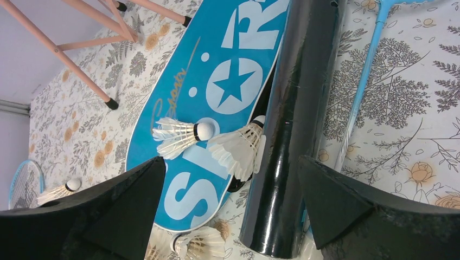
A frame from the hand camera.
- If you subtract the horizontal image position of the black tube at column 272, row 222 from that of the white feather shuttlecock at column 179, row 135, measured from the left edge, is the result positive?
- no
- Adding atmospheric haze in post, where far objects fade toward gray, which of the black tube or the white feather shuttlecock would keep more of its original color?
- the black tube
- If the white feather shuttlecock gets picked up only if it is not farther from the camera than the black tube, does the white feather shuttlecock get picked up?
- no
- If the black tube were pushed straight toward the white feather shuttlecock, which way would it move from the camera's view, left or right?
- left
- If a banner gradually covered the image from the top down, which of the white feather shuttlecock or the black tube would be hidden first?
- the white feather shuttlecock
